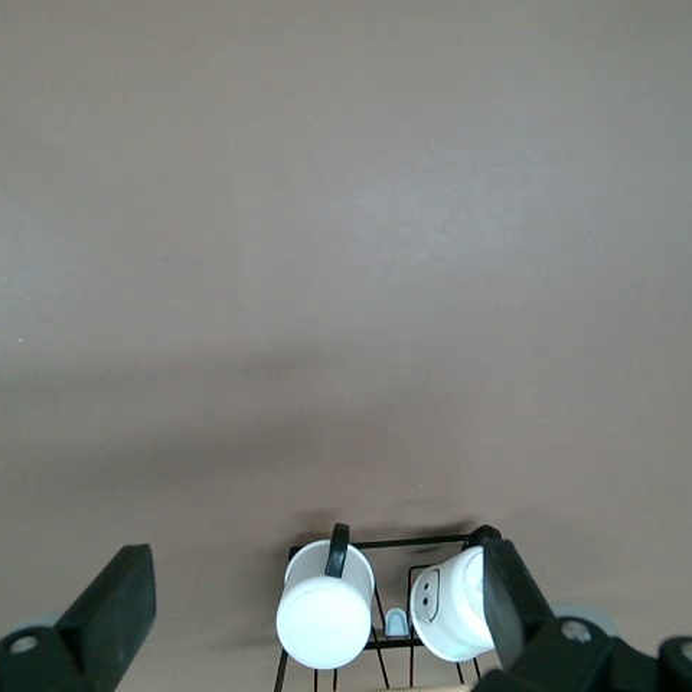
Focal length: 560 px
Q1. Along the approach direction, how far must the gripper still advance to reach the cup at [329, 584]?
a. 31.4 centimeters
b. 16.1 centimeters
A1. a

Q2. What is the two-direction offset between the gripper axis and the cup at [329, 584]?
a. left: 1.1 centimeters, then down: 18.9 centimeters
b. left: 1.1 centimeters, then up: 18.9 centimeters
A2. a

